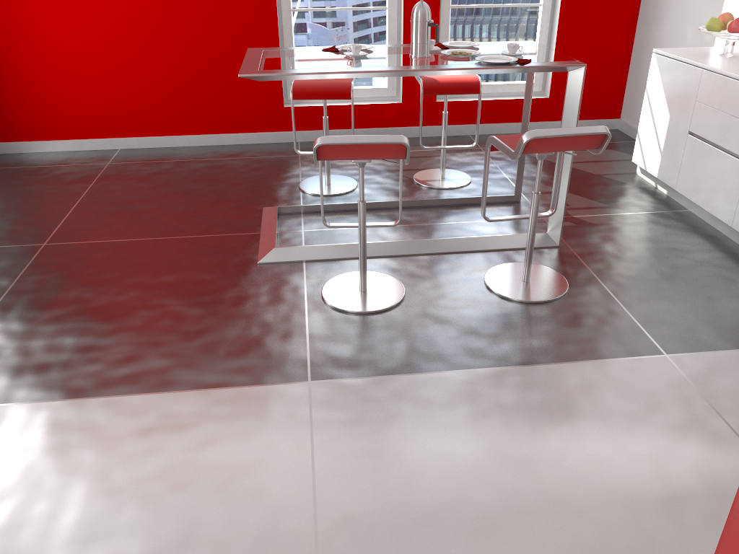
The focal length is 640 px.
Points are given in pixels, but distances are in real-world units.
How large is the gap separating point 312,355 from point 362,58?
1636mm

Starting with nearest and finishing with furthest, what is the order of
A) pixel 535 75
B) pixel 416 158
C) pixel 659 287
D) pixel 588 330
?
pixel 588 330
pixel 659 287
pixel 416 158
pixel 535 75

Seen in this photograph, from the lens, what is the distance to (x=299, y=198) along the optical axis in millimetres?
4344

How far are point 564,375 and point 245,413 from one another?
1.27m

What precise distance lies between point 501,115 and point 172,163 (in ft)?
9.28

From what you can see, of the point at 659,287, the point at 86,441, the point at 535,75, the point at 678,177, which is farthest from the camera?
the point at 535,75

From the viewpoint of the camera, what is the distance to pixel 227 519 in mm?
1960

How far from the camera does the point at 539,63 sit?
320cm

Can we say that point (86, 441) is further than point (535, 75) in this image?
No

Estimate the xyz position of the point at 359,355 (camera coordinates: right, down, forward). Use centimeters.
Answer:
(-4, 34, 271)

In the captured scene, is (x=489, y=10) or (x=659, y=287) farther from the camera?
(x=489, y=10)

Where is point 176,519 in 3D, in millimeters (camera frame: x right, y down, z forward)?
(-592, 743, 1964)

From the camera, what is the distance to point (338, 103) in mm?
5472

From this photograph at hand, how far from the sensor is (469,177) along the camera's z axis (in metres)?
4.65

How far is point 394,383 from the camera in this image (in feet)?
8.35

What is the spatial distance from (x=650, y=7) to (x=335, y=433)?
4626 millimetres

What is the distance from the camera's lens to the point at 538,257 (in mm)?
3522

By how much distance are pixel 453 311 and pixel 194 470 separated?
4.61ft

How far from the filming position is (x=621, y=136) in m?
5.57

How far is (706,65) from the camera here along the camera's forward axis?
12.3 ft

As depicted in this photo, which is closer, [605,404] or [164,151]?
[605,404]

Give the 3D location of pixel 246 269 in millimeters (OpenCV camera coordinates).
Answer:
(-659, -41, 3425)

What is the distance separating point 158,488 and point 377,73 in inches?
81.7
